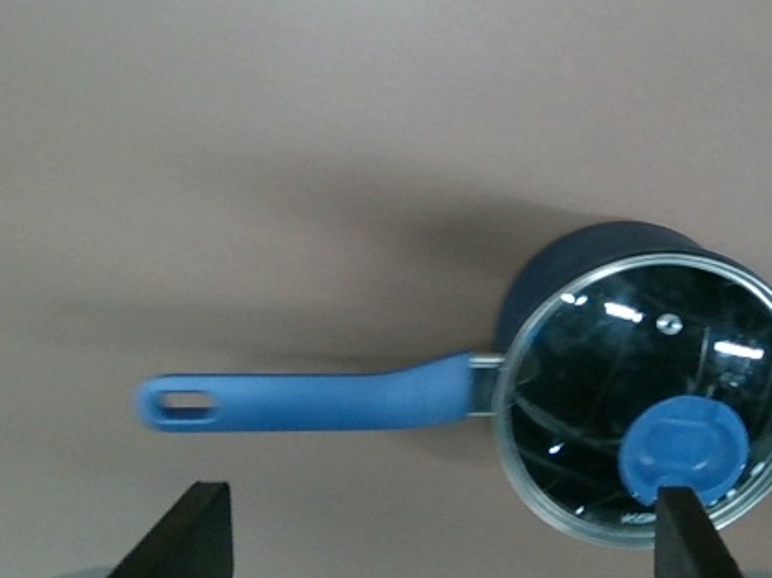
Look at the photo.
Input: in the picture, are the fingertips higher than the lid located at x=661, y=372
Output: No
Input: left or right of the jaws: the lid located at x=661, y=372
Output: Right
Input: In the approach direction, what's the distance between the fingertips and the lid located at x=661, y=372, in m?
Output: ~0.200 meters
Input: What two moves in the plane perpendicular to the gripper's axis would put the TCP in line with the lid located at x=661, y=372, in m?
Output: 0.096 meters to the right, then 0.029 meters down
